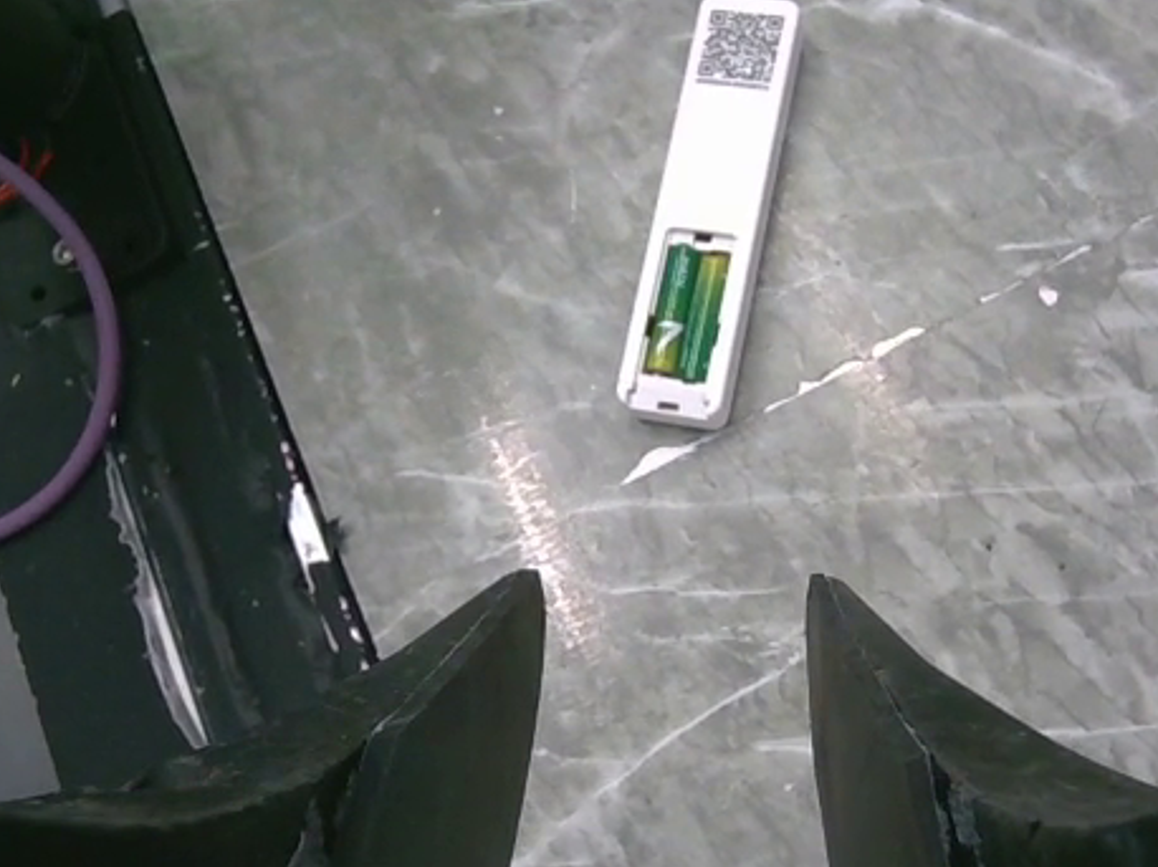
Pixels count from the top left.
What's the grasp width for the QR label @ column 742, row 41? (in cm) Format: JSON
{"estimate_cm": 2.4}
Estimate how far from the lens the green battery @ column 663, row 357 is. (in cm) Format: JSON
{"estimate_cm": 32.1}
